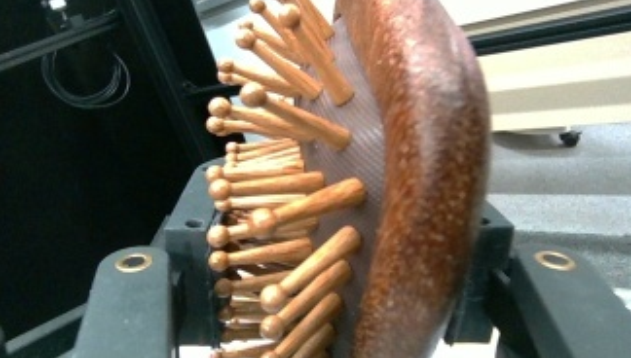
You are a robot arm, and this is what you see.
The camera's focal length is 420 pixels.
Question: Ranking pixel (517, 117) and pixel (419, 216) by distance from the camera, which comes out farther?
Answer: Pixel (517, 117)

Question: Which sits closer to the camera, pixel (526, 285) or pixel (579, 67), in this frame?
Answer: Pixel (526, 285)

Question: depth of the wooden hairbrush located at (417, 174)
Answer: 0.06 m

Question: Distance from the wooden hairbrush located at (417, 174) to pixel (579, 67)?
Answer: 1.32 m

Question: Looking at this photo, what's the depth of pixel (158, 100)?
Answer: 1.48 m

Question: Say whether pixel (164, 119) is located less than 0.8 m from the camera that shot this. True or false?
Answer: False

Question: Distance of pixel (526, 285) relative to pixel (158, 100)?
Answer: 1.56 m

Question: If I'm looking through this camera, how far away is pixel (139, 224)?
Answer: 1.50 m

